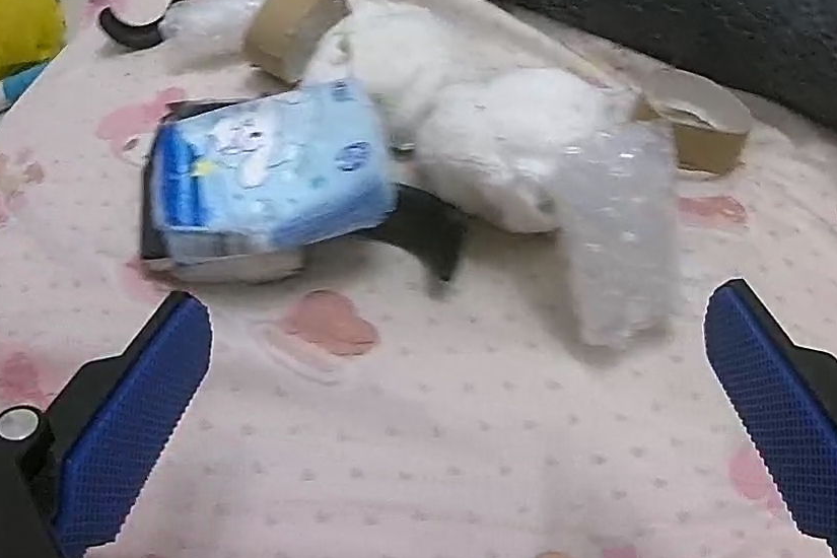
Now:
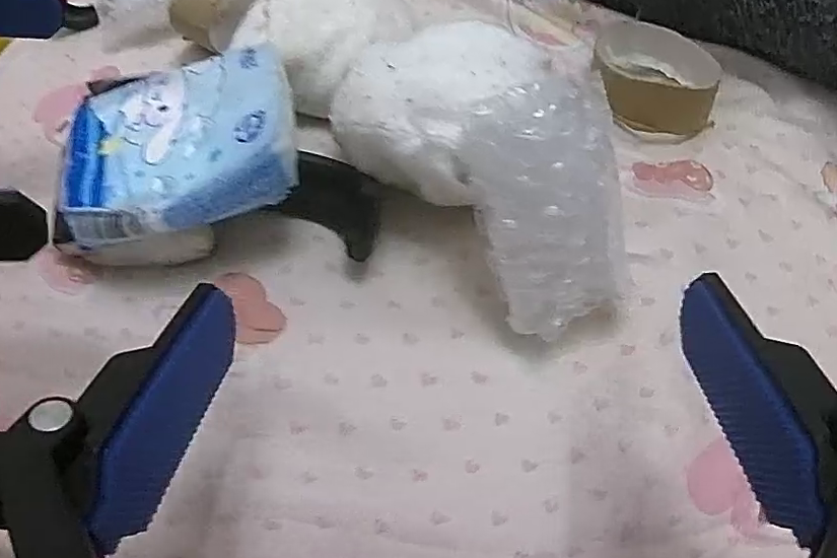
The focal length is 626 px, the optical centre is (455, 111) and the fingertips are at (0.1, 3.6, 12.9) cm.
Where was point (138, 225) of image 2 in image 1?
[246, 245]
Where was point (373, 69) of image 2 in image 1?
[463, 108]
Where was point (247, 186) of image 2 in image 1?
[350, 211]
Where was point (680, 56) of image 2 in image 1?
[715, 102]
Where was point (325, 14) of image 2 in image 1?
[403, 53]
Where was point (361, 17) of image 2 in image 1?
[436, 57]
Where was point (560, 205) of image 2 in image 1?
[636, 233]
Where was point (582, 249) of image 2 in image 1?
[653, 270]
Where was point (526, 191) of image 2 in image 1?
[609, 220]
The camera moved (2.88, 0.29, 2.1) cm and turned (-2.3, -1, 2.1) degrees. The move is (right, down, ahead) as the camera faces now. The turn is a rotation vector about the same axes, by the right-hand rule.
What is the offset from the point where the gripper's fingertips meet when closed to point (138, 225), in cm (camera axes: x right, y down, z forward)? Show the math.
In image 1: (246, 245)
Lens distortion: too large to triangulate
Estimated depth ≈ 15.1 cm
Right of the camera ≈ -8.6 cm
Down from the camera ≈ 3.1 cm
Offset = (right, down, depth) - fingertips = (-8.6, 3.1, 15.1) - (0.1, 3.6, 12.9) = (-8.7, -0.5, 2.2) cm
Between the fingers? no
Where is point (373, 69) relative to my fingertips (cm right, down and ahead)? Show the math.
In image 1: (463, 108)
Lens distortion: small
Without the rotation = (463, 108) rotated by (2.3, 1, -2.1) degrees = (473, 82)
Parallax in x = 473 - 373 = 100 px
Pixels from centre = 473 - 455 = 18 px
Depth = (focal length × move right - pixels from centre × move ahead) / parallax = (626 × 2.88 - 18 × 2.1) / 100 = (1802.88 - 37.8) / 100 = 1765.08 / 100 = 17.7 cm
Right of the camera = (x - centre x) × depth / focal length = (373 - 455) × 17.7 / 626 = -2.3 cm
Down from the camera = (y - centre y) × depth / focal length = (69 - 111) × 17.7 / 626 = -1.2 cm
Offset = (right, down, depth) - fingertips = (-2.3, -1.2, 17.7) - (0.1, 3.6, 12.9) = (-2.4, -4.8, 4.8) cm
Between the fingers? no
